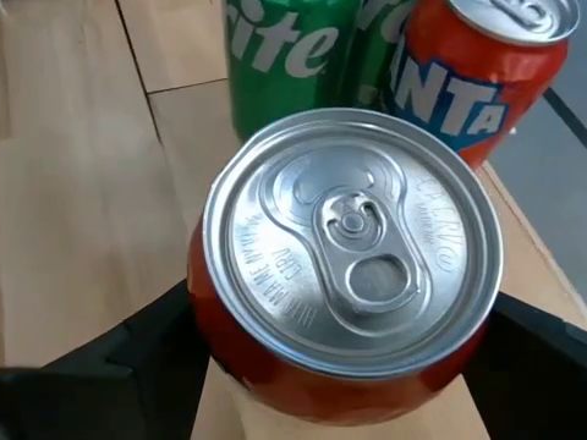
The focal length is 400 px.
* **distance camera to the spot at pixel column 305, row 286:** 2.8 inches
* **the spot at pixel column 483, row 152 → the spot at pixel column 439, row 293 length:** 5.4 inches
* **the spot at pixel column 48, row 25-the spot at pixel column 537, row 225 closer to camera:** The spot at pixel column 48, row 25
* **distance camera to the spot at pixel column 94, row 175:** 11.3 inches
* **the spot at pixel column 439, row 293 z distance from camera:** 2.9 inches
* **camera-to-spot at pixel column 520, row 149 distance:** 56.2 inches
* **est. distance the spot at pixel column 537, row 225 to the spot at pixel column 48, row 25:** 55.0 inches
